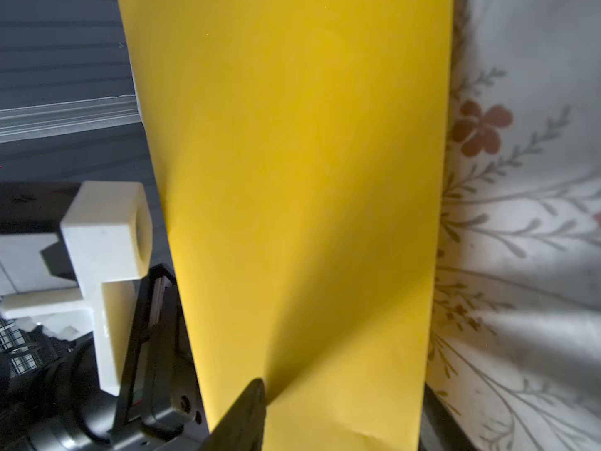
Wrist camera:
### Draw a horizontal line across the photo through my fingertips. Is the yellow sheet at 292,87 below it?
no

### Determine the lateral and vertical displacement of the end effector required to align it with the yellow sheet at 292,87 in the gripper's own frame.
0.01 m left, then 0.09 m up

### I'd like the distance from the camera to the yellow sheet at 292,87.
~0.07 m

